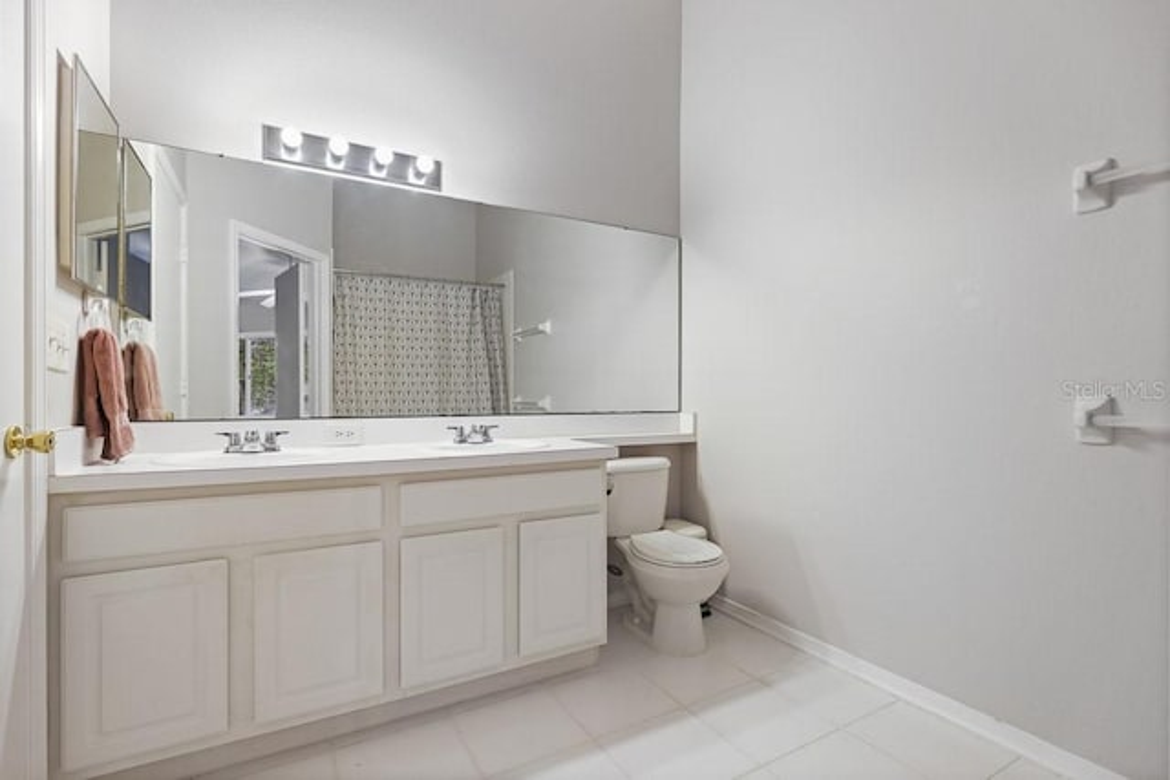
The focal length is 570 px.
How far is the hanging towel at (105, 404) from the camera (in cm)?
144.5
